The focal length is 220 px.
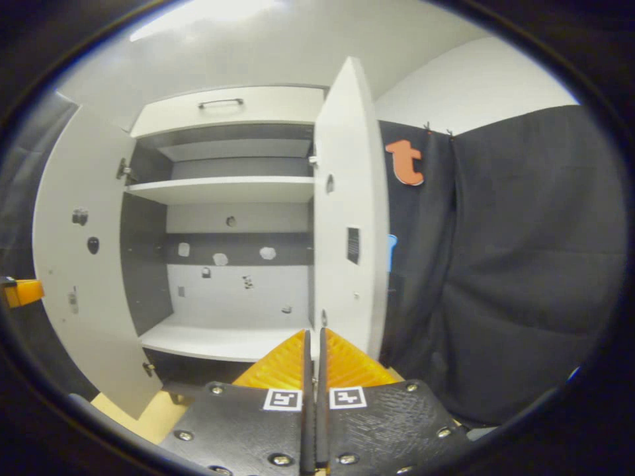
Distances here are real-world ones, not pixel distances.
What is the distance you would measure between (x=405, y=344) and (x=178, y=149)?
134.8cm

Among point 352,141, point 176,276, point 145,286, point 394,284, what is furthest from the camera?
point 394,284

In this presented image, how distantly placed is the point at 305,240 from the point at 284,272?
128 millimetres

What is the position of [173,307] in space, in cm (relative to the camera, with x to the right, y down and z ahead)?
(-48.0, 26.2, 56.1)

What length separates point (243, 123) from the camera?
0.392 m

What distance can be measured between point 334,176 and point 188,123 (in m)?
0.368

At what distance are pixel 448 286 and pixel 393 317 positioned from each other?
343mm

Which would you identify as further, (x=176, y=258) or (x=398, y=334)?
(x=398, y=334)

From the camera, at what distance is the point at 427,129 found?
1.012 m

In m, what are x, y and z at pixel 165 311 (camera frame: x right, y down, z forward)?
(-0.481, 0.259, 0.512)

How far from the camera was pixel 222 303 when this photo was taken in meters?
0.598

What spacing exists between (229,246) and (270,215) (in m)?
0.167

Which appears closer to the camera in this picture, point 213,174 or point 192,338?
point 192,338

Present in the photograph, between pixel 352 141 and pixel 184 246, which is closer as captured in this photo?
pixel 352 141

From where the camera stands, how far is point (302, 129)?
17.57 inches

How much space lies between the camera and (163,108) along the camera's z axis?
316 millimetres

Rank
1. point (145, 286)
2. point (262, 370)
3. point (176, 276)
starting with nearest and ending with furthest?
point (262, 370) < point (145, 286) < point (176, 276)

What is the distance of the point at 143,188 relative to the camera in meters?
0.336

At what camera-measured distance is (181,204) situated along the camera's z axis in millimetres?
557

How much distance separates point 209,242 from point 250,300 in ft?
0.786

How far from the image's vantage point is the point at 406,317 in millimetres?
917

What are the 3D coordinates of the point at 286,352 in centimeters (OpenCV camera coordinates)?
(-1.8, 7.4, 10.5)

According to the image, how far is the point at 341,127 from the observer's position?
0.244m
